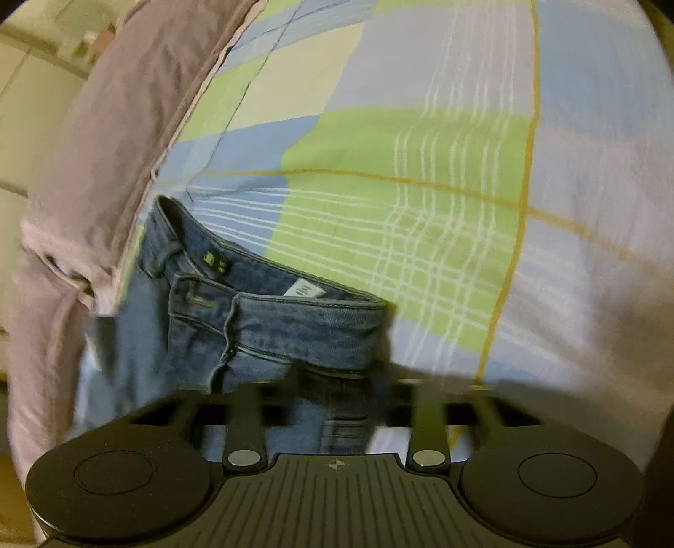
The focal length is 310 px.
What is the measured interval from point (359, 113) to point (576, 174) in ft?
0.52

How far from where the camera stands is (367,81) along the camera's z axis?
8.50 inches

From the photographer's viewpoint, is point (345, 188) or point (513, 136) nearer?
point (513, 136)

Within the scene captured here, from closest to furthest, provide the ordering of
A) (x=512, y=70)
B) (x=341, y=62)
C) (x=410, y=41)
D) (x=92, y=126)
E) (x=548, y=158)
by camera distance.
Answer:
(x=548, y=158), (x=512, y=70), (x=410, y=41), (x=341, y=62), (x=92, y=126)

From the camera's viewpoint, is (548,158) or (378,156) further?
(378,156)

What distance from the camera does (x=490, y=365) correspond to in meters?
0.12

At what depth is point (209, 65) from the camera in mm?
454

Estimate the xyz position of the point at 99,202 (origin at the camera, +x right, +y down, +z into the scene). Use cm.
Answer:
(-42.5, -15.7, 42.6)

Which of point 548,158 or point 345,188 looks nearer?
point 548,158

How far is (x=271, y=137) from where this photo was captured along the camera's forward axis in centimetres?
27.1

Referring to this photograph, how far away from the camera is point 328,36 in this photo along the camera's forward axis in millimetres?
274

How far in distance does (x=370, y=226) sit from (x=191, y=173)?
0.980 feet

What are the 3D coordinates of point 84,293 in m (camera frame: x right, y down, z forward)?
(-0.503, 0.005, 0.478)

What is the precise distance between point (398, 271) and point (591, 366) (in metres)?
0.11

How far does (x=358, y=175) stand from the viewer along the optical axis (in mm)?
192

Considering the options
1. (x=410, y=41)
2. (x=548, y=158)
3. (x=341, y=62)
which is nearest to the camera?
(x=548, y=158)

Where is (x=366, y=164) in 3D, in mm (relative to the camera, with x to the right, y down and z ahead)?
(18, -80, 187)

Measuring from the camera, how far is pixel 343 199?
19.7 centimetres

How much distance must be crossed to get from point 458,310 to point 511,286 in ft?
0.09

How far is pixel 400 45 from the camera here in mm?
206

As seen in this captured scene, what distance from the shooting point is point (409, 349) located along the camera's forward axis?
15.0 cm

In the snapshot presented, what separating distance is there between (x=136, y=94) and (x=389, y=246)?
2.030 ft

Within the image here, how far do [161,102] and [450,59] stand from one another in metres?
0.53
